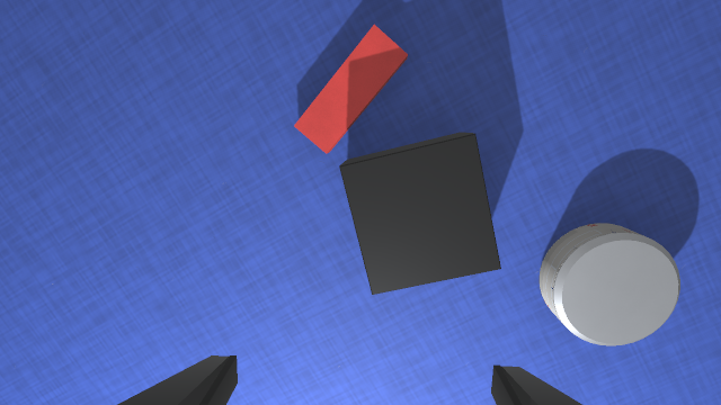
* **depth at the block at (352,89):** 27.1 centimeters
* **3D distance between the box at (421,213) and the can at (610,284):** 14.3 centimeters
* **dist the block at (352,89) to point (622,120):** 19.6 centimeters
